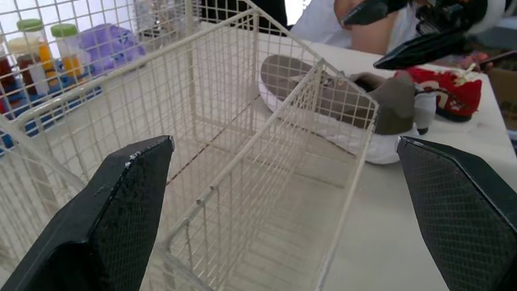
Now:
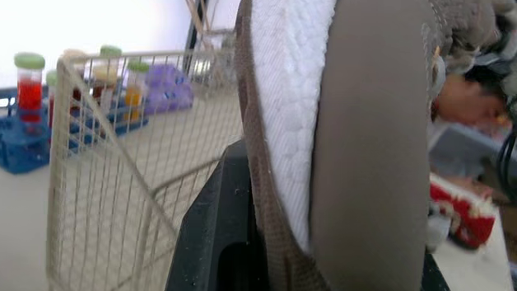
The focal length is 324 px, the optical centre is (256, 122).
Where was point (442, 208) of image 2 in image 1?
[427, 88]
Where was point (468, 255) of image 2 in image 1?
[462, 125]
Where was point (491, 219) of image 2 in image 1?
[478, 82]
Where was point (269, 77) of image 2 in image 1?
moved
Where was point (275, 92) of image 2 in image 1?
moved
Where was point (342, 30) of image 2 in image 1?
moved
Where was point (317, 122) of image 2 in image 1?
moved
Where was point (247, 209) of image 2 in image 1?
on the gripper
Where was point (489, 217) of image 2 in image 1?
[475, 80]
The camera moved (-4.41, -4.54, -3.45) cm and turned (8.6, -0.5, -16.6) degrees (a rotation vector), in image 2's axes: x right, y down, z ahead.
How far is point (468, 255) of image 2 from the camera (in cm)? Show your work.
Match in image 1: (462, 125)
Lens distortion: small
Corrected for the turn = (462, 125) rotated by (-8.6, 0.5, 16.6) degrees = (455, 235)
Parallax in y = 235 - 255 = -20 px
Pixels from centre = 235 - 122 = 113 px
Depth = (focal length * move down - pixels from centre * move ahead) / parallax = (324 * (-4.54) - 113 * (-3.45)) / (-20) = (-1470.96 - (-389.85)) / (-20) = -1081.11 / (-20) = 54.1 cm
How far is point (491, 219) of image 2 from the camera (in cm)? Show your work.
Match in image 1: (478, 82)
Lens distortion: small
Corrected for the turn = (478, 82) rotated by (-8.6, 0.5, 16.6) degrees = (479, 196)
Parallax in y = 196 - 219 = -23 px
Pixels from centre = 196 - 122 = 74 px
Depth = (focal length * move down - pixels from centre * move ahead) / parallax = (324 * (-4.54) - 74 * (-3.45)) / (-23) = (-1470.96 - (-255.3)) / (-23) = -1215.66 / (-23) = 52.9 cm
